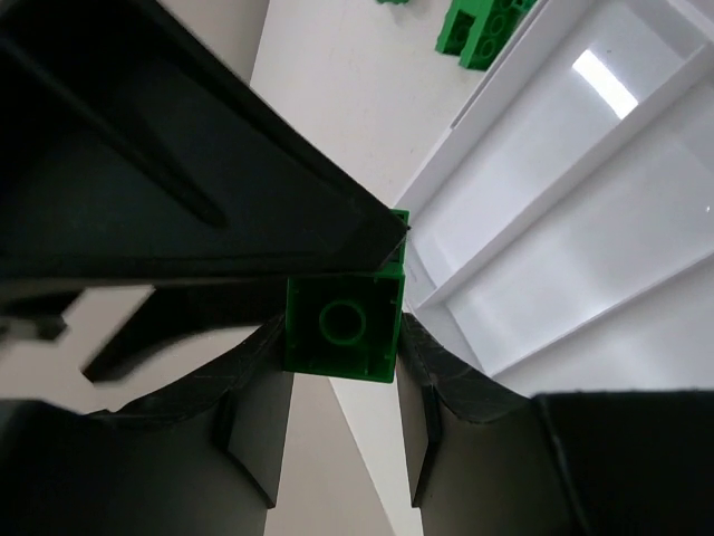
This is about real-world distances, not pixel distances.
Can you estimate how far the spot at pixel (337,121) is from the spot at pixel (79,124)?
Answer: approx. 46.1cm
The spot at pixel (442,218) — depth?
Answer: approx. 38.7cm
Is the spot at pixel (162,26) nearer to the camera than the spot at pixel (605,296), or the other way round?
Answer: the spot at pixel (162,26)
